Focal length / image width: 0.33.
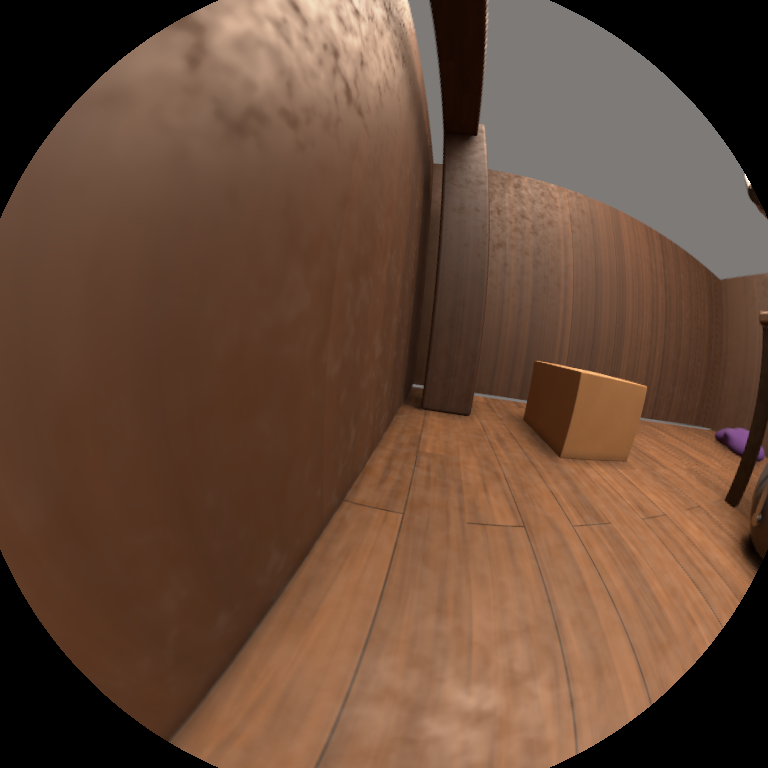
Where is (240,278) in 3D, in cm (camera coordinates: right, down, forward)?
(-10.5, -7.7, 15.3)

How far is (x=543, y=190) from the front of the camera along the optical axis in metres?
1.36

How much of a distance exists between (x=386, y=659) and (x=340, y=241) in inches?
20.91

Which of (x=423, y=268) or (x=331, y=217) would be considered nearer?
(x=331, y=217)

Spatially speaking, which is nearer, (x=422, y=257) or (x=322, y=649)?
(x=322, y=649)

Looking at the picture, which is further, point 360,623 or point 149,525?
point 360,623

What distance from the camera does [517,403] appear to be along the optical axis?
157.8 cm

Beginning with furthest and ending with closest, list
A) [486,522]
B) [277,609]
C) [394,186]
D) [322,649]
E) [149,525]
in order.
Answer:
[394,186], [486,522], [277,609], [322,649], [149,525]

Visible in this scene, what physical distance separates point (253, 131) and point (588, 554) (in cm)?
74.4

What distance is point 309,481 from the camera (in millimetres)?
321

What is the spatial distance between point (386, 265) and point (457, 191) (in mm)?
873

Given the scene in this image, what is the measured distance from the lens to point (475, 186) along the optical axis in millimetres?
946

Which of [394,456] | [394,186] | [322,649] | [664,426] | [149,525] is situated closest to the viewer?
[149,525]

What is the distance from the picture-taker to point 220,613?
128mm

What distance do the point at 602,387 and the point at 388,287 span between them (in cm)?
80.9

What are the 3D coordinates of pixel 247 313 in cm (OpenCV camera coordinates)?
(-10.5, -5.4, 17.0)

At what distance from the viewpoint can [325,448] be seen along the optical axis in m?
0.37

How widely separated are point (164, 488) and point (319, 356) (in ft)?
0.77

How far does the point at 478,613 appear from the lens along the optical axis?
226 mm

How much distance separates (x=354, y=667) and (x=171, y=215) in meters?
0.42

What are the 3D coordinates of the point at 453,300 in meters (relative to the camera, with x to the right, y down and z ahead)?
(0.319, -0.384, 1.085)

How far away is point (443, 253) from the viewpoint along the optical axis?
105.4cm

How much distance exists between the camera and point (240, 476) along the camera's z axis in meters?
0.18
